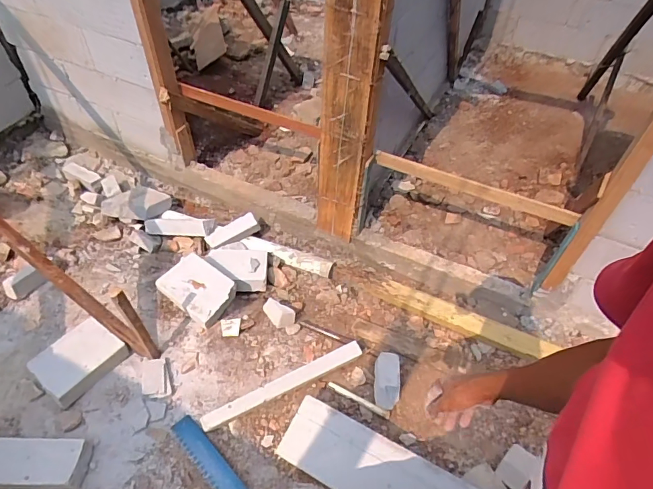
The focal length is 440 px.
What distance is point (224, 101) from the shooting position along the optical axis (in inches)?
79.20

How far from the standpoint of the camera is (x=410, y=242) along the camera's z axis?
2042 millimetres

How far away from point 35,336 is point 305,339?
99.7 cm

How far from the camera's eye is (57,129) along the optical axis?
244.7 cm

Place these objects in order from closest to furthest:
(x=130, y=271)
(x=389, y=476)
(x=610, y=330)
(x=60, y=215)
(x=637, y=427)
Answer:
(x=637, y=427), (x=389, y=476), (x=610, y=330), (x=130, y=271), (x=60, y=215)

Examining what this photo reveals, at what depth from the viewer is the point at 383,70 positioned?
1.42 m

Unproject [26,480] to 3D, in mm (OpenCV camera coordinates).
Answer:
(-844, 664, 1230)

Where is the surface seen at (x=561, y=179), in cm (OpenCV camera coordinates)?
(119.6, -32.9, 222.2)

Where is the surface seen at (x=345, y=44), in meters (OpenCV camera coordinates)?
(0.059, -0.617, 1.350)

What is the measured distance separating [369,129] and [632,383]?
1387 mm

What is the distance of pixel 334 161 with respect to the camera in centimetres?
172.6

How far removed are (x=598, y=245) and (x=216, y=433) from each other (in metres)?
1.43

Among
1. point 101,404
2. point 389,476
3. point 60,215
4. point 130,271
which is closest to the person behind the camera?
point 389,476

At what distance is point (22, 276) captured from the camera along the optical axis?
1697 mm

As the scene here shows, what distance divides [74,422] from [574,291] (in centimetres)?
182.0

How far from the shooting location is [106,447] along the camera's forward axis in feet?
4.48

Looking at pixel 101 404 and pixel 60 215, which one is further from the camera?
pixel 60 215

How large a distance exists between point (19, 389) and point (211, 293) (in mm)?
700

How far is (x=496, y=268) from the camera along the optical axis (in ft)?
6.42

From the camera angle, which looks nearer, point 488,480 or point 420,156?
point 488,480

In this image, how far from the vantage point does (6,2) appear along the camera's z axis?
195.3 cm

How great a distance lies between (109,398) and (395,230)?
4.428ft
